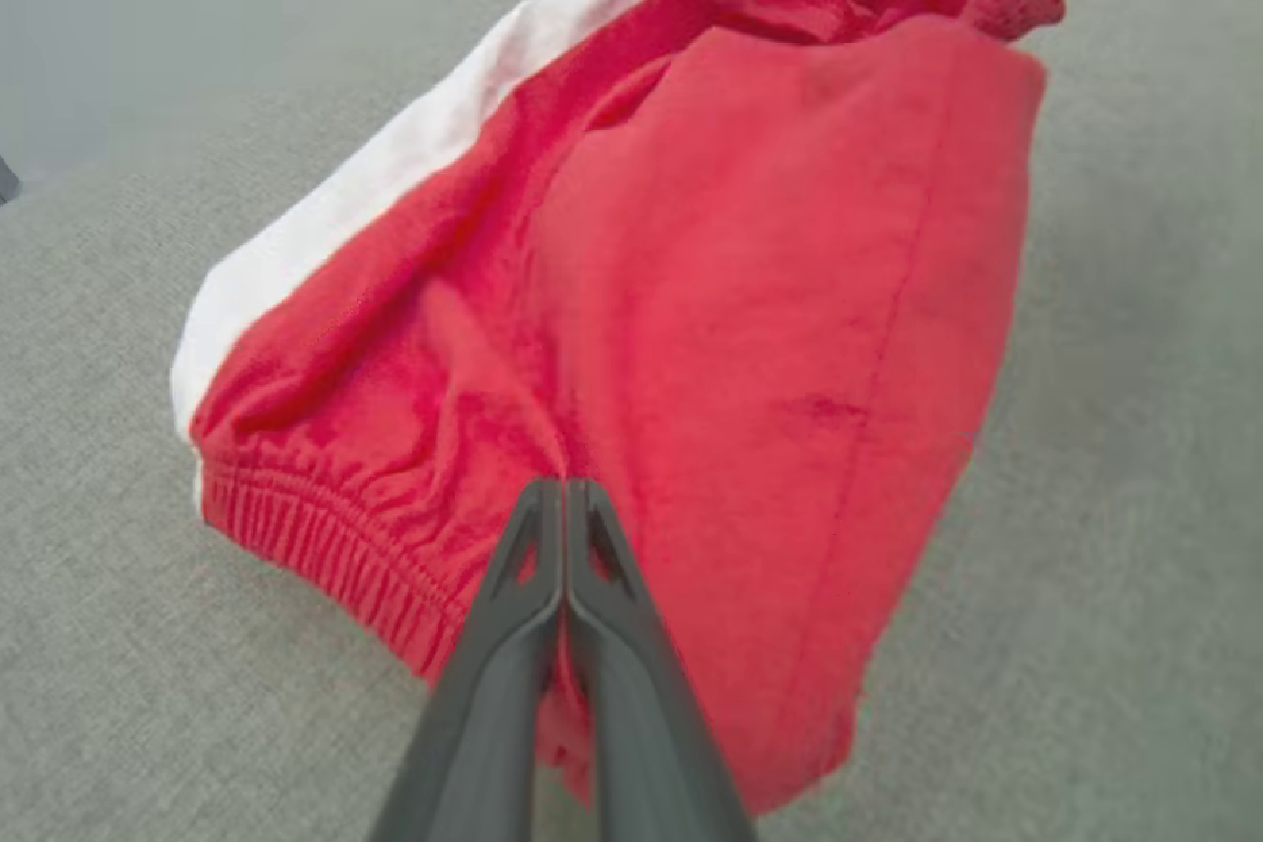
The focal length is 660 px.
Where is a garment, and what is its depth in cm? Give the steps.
Pixel: (640, 279)
Opposite edges: (332, 174), (974, 433)
Size in pixels = √((974 − 332)² + (433 − 174)²) = 692 px
Real size ≈ 16.2 cm
Distance from the camera = focal length × real size ÷ size in pixels = 660 × 16.2 ÷ 692 = 15.5 cm
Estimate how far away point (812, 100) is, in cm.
15.6
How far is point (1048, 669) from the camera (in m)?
0.140
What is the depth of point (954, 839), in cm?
12.4
